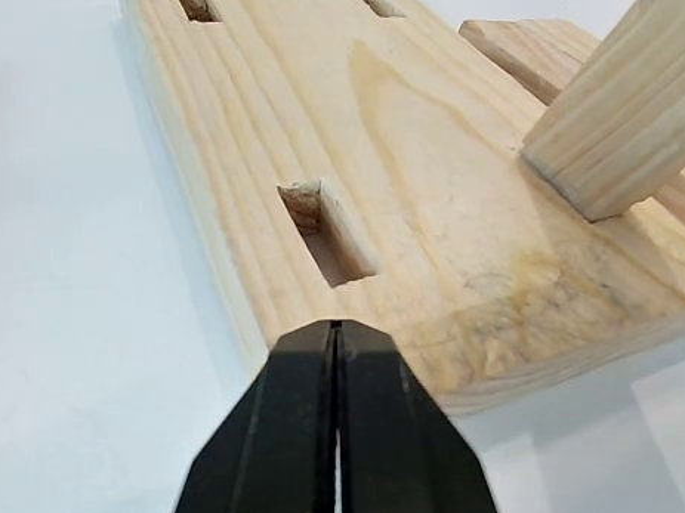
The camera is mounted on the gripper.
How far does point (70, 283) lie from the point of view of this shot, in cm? 12.3 cm
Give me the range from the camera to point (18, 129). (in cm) 16.1 cm
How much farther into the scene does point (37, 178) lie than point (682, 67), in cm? 3.8 cm
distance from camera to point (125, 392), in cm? 10.5 cm
